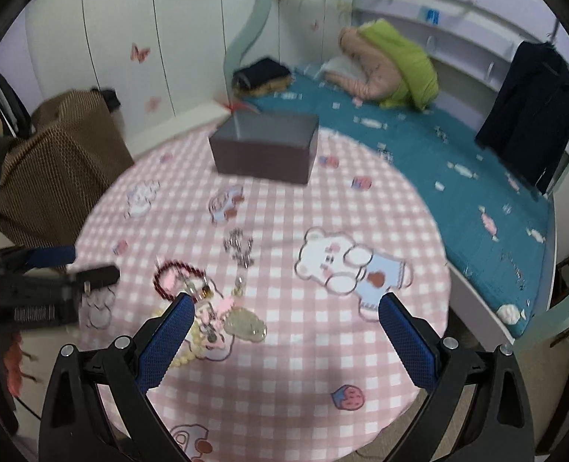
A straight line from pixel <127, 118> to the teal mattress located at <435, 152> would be 166.4 cm long.
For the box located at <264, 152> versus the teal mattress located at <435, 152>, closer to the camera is the box.
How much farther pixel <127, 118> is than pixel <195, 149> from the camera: 61.4 cm.
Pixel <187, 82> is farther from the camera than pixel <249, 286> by 85.2 cm.
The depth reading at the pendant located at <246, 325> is 20.9 cm.
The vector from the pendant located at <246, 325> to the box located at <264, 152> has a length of 20.9 cm.
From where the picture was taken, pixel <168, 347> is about 8.1 cm away.
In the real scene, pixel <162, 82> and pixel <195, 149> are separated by 108.2 cm, point to point.
